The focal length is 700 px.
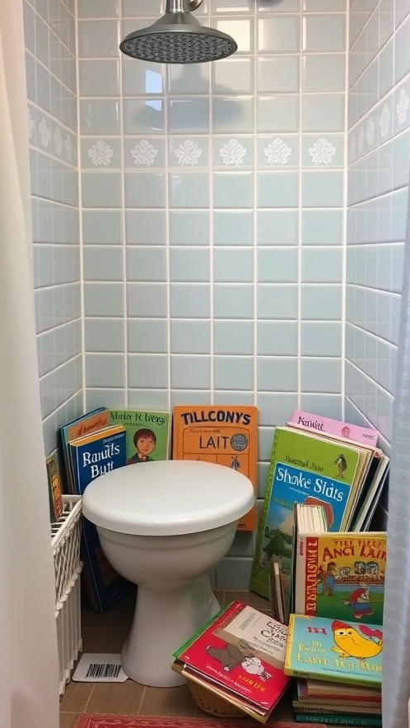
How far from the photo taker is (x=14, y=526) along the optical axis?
1.05 metres

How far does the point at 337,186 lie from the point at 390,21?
0.51 m

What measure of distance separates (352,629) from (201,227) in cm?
112

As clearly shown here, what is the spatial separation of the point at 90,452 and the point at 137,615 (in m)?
0.43

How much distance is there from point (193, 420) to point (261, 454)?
0.72ft

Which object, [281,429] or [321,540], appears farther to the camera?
[281,429]

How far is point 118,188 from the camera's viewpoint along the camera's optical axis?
1980 mm

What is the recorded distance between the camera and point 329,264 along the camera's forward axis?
77.0 inches

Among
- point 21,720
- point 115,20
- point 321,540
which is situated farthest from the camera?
point 115,20

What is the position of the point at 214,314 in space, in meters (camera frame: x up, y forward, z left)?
(0.14, 2.01, -0.03)

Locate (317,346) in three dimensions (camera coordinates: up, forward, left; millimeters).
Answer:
(50, 1994, -322)

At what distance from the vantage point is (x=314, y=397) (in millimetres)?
2012

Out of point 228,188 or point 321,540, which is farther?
point 228,188

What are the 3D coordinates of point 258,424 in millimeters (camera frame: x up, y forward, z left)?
(-174, 2029, -157)

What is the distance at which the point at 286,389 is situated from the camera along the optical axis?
2.02 m

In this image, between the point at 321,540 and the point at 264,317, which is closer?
the point at 321,540

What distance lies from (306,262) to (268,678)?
3.52ft

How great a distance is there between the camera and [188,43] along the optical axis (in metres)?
1.56

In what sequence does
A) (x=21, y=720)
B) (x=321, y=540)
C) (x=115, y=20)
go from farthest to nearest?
(x=115, y=20) > (x=321, y=540) > (x=21, y=720)

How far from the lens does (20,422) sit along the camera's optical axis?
1.03m

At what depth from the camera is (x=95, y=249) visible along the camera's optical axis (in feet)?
6.60

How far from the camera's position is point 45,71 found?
1.68 meters

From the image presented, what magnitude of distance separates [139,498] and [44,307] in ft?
1.69
